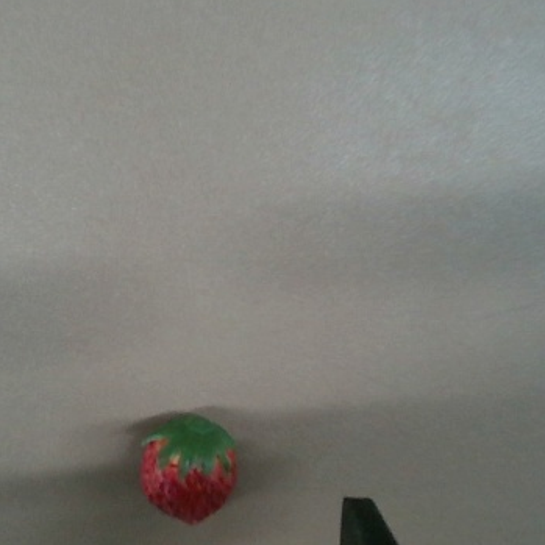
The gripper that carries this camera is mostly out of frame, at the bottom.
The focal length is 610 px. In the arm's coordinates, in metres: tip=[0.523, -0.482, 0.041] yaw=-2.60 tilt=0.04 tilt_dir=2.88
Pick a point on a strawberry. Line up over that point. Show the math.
Strawberry: pixel (188, 463)
Spot straight below the gripper: (166, 493)
Error right in the image ≈ 0.007 m
Error up in the image ≈ 0.010 m
Image right, in the arm's axes = (cos(yaw), sin(yaw)) = (cos(-2.60), sin(-2.60)) = (-0.857, -0.516)
Image up, in the arm's axes = (-sin(yaw), cos(yaw)) = (0.516, -0.857)
Move = error right × image right + error up × image up = 0.007 × (-0.857, -0.516) + 0.010 × (0.516, -0.857) = (-0.001, -0.012) m
New position = tip + move = (0.523, -0.482) + (-0.001, -0.012) = (0.522, -0.494) m
Distance to move = √((-0.001)² + (-0.012)²) = 0.012 m
Lined up to begin with (within 0.02 m)? 0.012 < 0.02, so yes
